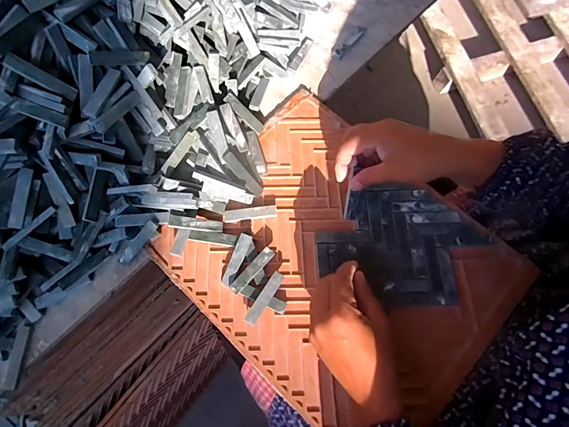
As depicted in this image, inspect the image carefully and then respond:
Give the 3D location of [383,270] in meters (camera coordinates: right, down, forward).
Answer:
(0.109, 0.064, 0.395)

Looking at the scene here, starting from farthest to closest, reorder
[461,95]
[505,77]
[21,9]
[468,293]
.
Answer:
1. [505,77]
2. [461,95]
3. [468,293]
4. [21,9]

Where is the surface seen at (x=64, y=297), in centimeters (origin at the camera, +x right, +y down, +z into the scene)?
(-24.6, 9.3, 35.5)

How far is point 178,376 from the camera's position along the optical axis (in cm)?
57.6

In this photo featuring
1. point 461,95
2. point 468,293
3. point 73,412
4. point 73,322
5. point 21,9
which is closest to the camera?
point 21,9

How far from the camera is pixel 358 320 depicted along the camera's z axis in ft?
0.966

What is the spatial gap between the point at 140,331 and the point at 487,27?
3.838 feet

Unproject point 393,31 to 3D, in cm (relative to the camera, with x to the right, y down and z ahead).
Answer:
(15.2, -25.8, 50.1)

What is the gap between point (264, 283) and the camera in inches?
14.97

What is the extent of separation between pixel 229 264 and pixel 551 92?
0.992m

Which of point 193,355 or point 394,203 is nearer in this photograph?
point 394,203

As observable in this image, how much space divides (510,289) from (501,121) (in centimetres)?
66.2

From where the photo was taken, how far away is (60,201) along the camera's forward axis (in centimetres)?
33.8

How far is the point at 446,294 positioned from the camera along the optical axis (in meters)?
0.391

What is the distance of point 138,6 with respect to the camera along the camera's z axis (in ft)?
1.100

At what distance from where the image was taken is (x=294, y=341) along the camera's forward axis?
1.217 feet

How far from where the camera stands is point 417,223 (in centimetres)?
41.3

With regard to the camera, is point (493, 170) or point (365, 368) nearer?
point (365, 368)

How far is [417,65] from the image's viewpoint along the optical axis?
102.2 centimetres

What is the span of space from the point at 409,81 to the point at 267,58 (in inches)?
27.77

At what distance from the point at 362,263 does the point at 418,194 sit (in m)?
0.110

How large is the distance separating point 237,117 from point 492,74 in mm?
869

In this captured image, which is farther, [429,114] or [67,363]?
[429,114]
